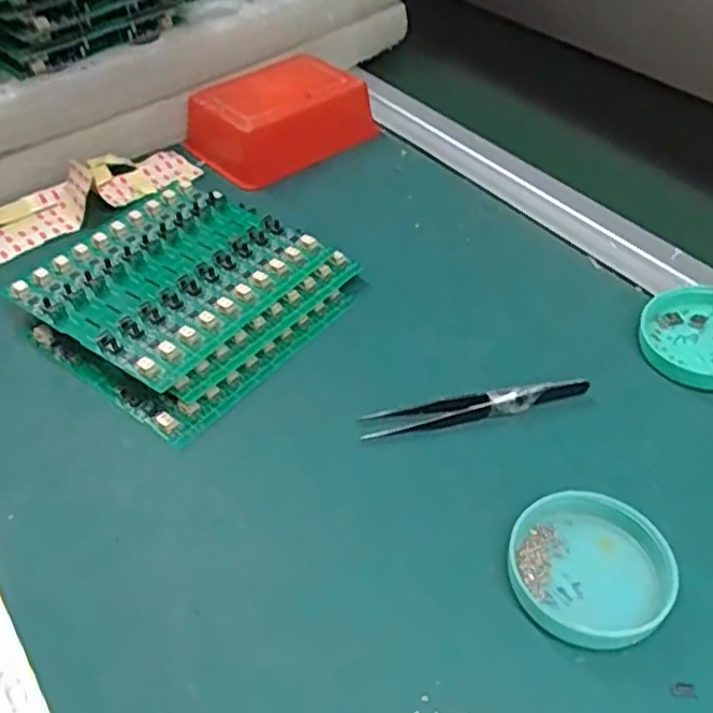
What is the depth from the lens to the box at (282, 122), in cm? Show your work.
Edge pixels: (188, 150), (366, 83)
Actual size parallel to the image plane ~ 14.5 cm
Size in the image = sqrt((366 - 188)**2 + (150 - 83)**2) = 190 px
Focal length ~ 730 px
Distance = focal length * actual size / size in the image = 730 * 14.5 / 190 = 55.7 cm
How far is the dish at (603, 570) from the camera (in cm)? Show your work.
Edge pixels: (506, 567), (678, 567)
Actual size parallel to the image plane ~ 7.1 cm
Size in the image = 678 - 506 = 172 px
Distance = focal length * actual size / size in the image = 730 * 7.1 / 172 = 30.1 cm
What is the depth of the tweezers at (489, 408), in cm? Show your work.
Edge pixels: (363, 434), (587, 390)
Actual size parallel to the image plane ~ 11.5 cm
Size in the image = sqrt((587 - 363)**2 + (434 - 390)**2) = 228 px
Distance = focal length * actual size / size in the image = 730 * 11.5 / 228 = 36.8 cm
